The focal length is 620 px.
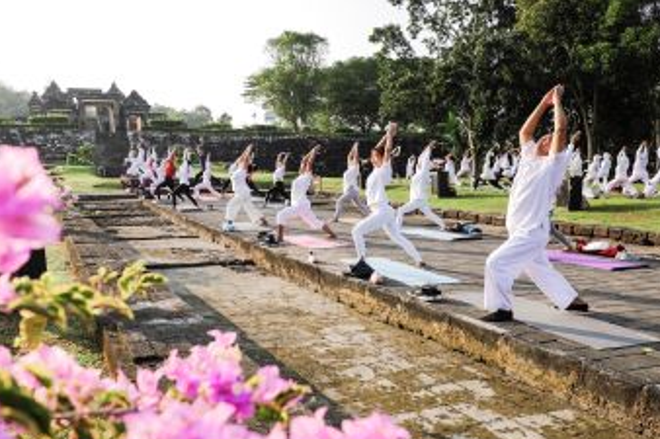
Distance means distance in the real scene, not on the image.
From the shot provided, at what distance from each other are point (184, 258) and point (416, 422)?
6.63m

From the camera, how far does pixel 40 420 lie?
0.82m

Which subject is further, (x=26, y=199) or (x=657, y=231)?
(x=657, y=231)

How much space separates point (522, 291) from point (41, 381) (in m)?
6.83

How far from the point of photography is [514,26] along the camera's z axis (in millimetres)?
31847

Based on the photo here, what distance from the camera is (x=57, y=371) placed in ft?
4.01

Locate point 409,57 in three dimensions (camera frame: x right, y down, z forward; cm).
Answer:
(451, -954, 3812)

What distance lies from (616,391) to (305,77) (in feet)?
208

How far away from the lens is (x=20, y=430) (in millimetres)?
1342

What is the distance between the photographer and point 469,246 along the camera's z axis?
443 inches

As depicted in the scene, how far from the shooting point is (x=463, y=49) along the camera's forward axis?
102 ft

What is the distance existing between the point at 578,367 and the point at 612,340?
975 mm

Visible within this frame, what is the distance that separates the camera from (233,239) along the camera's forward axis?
11.4 m

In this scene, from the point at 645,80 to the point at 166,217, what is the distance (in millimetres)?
22702

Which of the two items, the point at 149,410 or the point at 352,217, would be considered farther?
the point at 352,217

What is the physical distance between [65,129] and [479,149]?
27742 mm

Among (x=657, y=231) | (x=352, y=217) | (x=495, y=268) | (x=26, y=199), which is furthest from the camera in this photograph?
(x=352, y=217)

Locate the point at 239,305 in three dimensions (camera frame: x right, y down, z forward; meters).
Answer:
(-1.08, 1.01, 7.10)

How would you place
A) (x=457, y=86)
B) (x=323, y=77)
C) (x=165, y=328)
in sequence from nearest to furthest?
(x=165, y=328), (x=457, y=86), (x=323, y=77)

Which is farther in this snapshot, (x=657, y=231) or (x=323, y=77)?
(x=323, y=77)

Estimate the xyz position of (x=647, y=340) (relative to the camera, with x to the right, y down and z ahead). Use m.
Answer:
(2.57, 1.01, 5.34)

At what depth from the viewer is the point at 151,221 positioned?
1500 cm

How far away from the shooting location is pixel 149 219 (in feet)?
50.3
